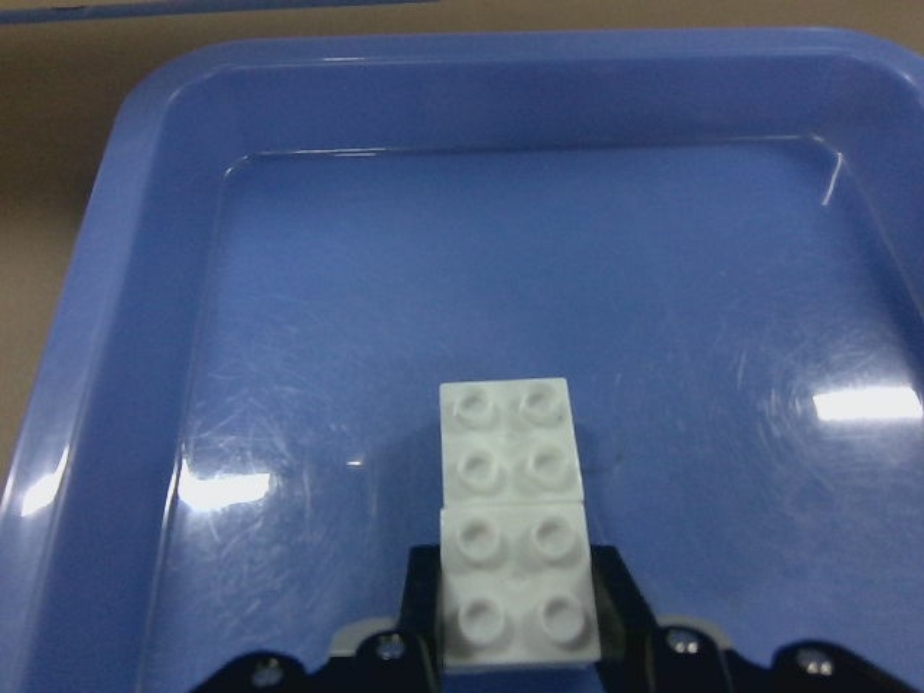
The white block at (x=514, y=490) — how long is it? Use centimetres. Leave out the unit.

6.4

